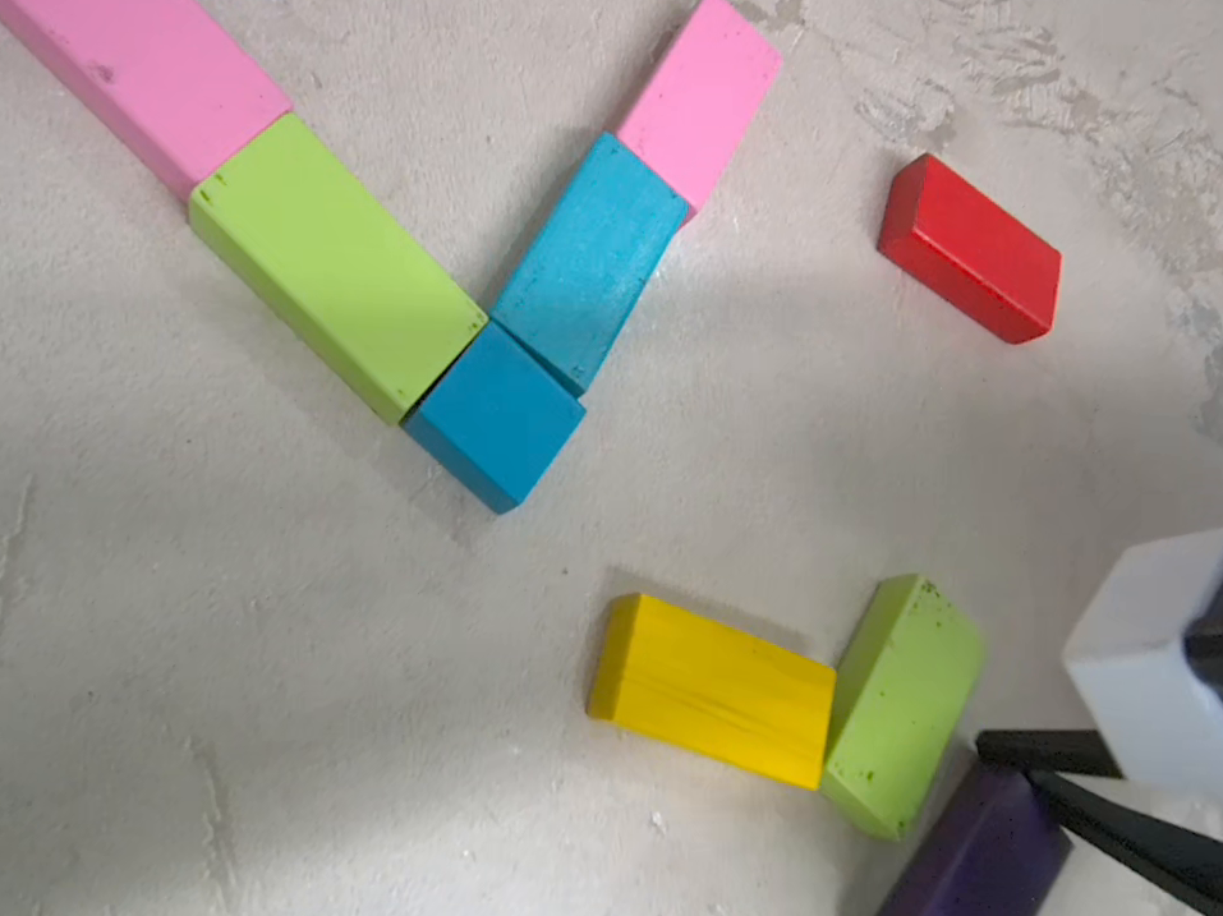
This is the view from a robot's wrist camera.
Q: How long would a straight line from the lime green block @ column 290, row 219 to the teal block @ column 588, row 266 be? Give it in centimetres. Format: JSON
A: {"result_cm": 7.0}
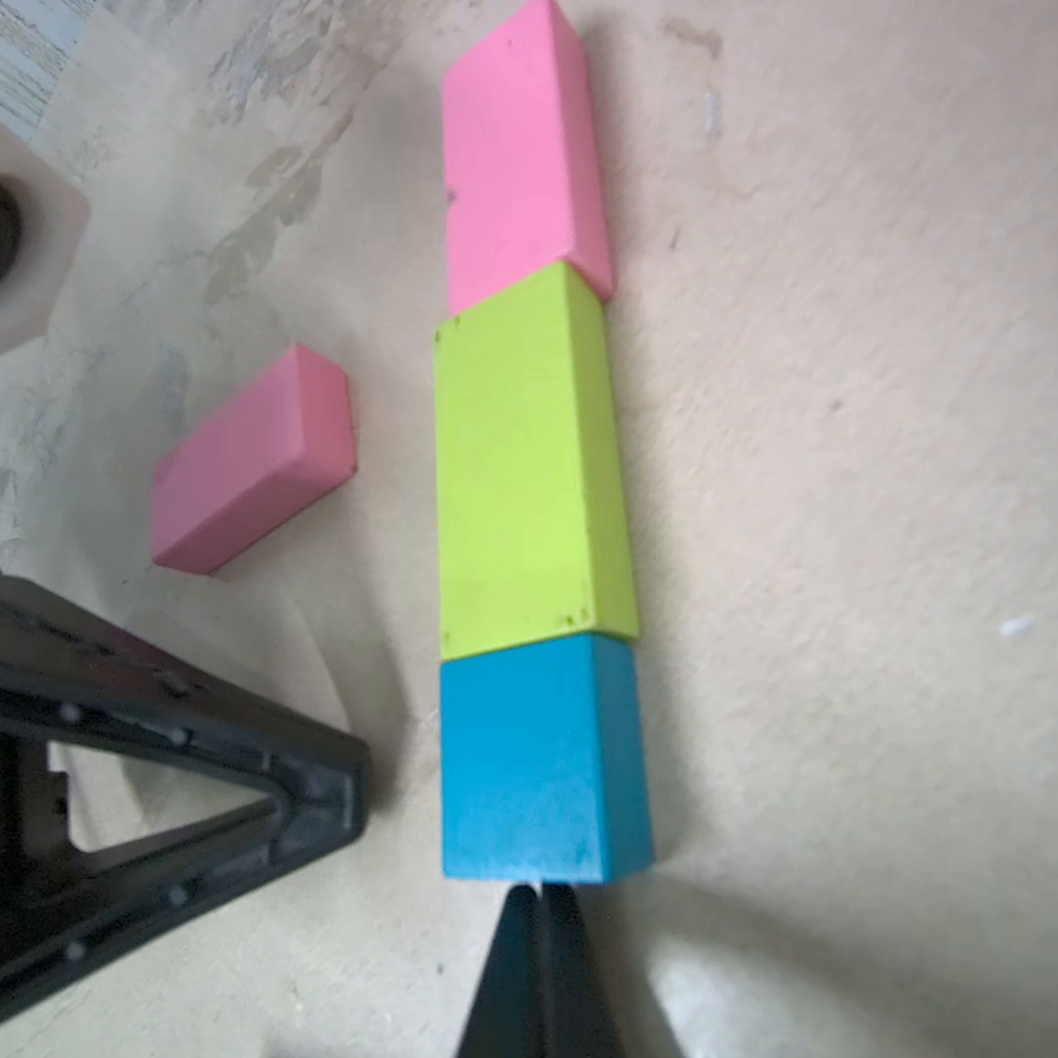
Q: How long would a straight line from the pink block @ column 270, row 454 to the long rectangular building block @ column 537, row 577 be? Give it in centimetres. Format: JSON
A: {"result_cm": 8.1}
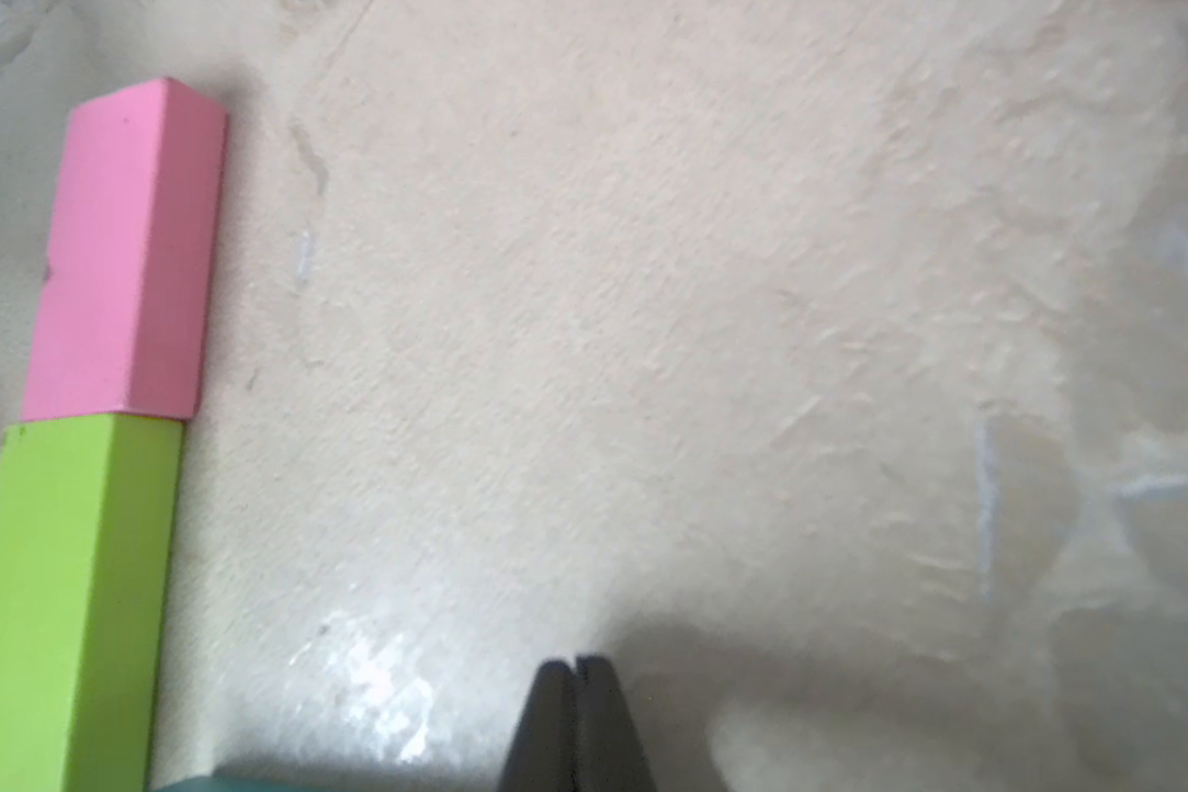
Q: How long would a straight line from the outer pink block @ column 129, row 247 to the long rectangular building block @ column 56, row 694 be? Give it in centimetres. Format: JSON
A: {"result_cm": 6.9}
